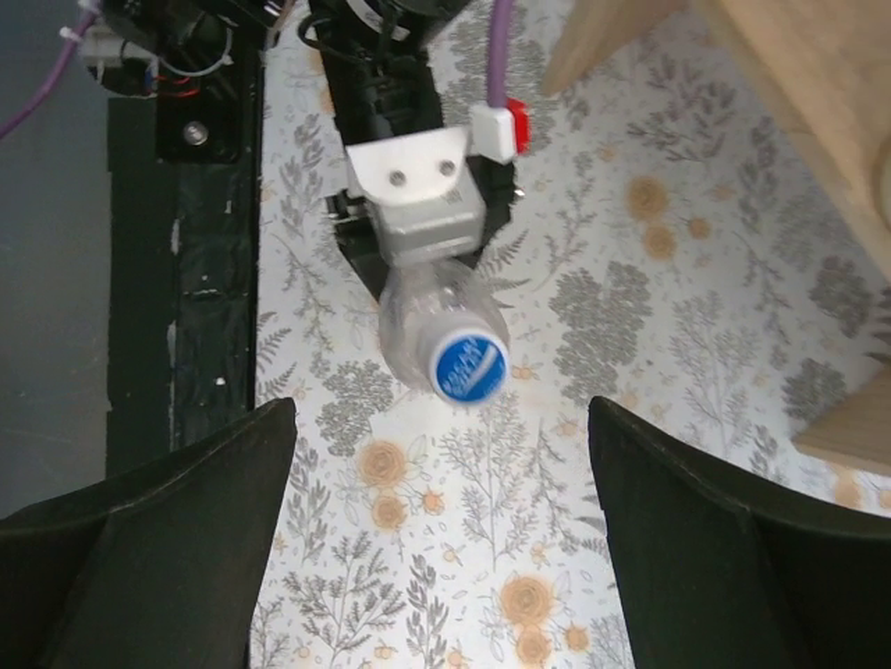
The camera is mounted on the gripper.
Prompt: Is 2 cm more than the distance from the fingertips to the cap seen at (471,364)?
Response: nope

